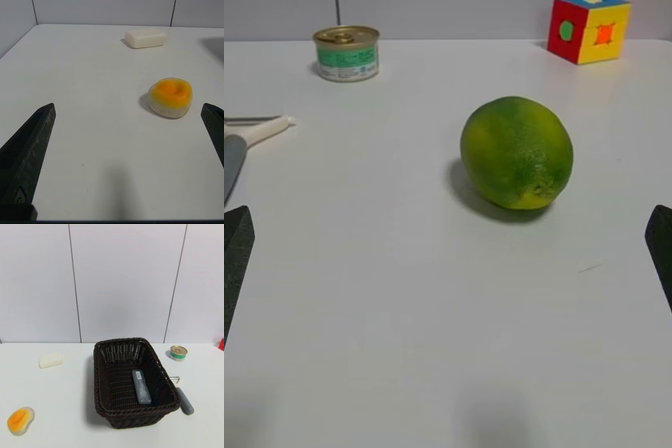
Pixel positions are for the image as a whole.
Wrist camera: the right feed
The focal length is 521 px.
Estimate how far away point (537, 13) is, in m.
0.604
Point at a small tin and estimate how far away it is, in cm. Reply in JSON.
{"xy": [345, 52], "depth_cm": 49.4}
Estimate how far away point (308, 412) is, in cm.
22.2
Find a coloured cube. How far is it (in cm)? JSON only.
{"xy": [588, 27], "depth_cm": 52.4}
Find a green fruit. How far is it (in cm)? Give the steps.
Pixel: (516, 153)
Endpoints: (516, 96), (516, 210)
Apparent size = 210 - 96 = 114 px
Actual size ≈ 6.9 cm
Depth = focal length * actual size / apparent size = 521 * 6.9 / 114 = 31.5 cm
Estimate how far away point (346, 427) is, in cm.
21.6
